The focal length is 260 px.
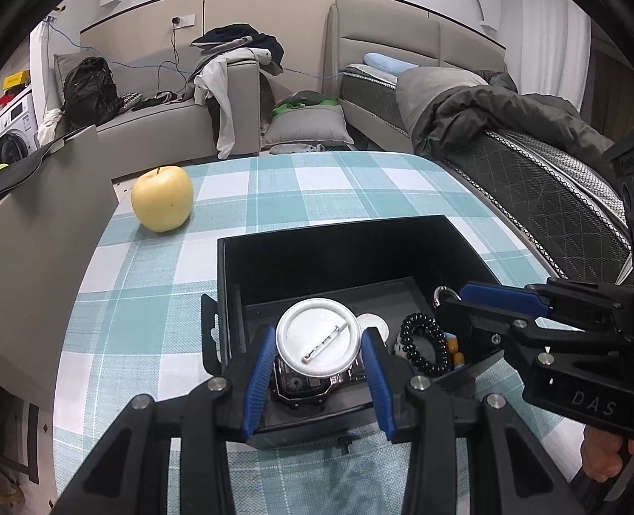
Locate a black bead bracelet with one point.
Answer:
[421, 342]

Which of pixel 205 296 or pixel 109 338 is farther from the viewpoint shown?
pixel 109 338

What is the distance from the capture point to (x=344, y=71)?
1.412 metres

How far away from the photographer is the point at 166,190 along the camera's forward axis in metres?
0.231

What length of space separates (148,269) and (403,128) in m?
1.076

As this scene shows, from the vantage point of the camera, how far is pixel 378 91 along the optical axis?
1.085 metres

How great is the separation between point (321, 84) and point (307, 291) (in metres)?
1.894

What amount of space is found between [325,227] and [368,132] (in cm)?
127.2

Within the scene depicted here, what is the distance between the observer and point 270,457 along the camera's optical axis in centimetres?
12.3

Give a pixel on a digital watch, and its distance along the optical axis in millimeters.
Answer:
[302,385], 146 millimeters

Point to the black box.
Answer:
(338, 240)

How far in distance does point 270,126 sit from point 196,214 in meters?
1.260

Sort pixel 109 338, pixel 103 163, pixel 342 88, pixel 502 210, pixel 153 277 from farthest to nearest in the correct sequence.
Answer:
pixel 342 88, pixel 502 210, pixel 103 163, pixel 153 277, pixel 109 338

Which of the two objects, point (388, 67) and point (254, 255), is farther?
point (388, 67)

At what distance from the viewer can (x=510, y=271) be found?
0.260 meters

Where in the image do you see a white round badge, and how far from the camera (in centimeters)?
(319,344), 11.7 centimeters

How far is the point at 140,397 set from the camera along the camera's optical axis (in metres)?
0.060

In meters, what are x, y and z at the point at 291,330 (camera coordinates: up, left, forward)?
(-0.035, 0.012, 0.123)

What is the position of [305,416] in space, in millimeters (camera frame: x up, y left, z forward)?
(-102, 7, 145)

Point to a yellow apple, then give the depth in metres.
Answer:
[162, 198], 0.229 metres

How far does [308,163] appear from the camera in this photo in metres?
0.412

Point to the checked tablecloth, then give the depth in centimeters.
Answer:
[325, 193], 34.2 centimeters

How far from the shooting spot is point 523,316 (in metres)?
0.088
